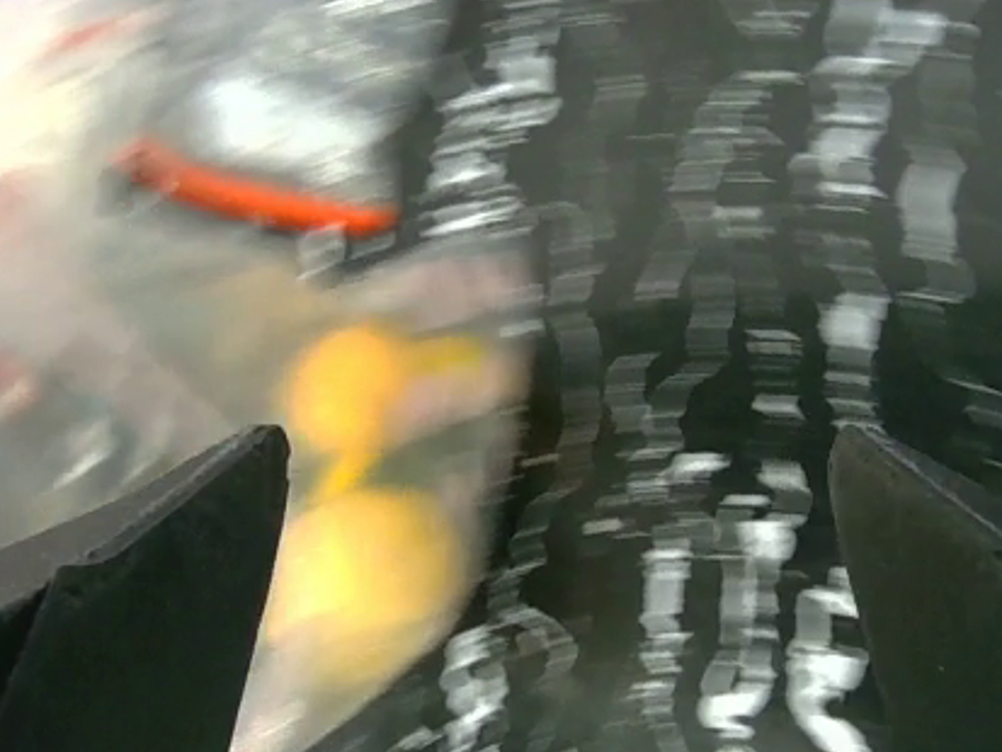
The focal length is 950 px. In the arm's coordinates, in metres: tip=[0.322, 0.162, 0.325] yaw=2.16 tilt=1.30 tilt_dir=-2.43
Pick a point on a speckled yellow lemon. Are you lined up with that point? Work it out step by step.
Speckled yellow lemon: pixel (372, 566)
Going straight down, the gripper lands at: (850, 629)
Gap right in the picture ≈ -0.155 m
Gap up in the picture ≈ 0.018 m
Picture right, in the arm's axes = (cos(yaw), sin(yaw)) = (cos(2.16), sin(2.16)) = (-0.556, 0.831)
Picture up, in the arm's axes = (-sin(yaw), cos(yaw)) = (-0.831, -0.556)
Move = gap right · picture right + gap up · picture up = -0.155 · (-0.556, 0.831) + 0.018 · (-0.831, -0.556) = (0.071, -0.139) m
Target = tip + move = (0.322, 0.162) + (0.071, -0.139) = (0.393, 0.023) m
Distance to move = √(0.071² + (-0.139)²) = 0.156 m
Lined up (within 0.02 m)? 0.156 ≥ 0.02, so no
